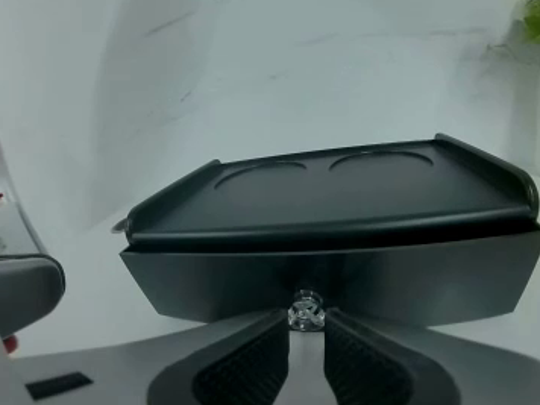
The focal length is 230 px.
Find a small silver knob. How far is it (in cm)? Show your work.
Location: (305, 310)
Edge pixels: (306, 290), (306, 331)
Apparent size = 331 - 290 = 41 px
True size ≈ 1.8 cm
Depth = focal length * true size / apparent size = 230 * 1.8 / 41 = 10.1 cm
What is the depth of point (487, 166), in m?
0.113
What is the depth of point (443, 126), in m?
0.291
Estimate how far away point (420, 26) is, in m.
0.242
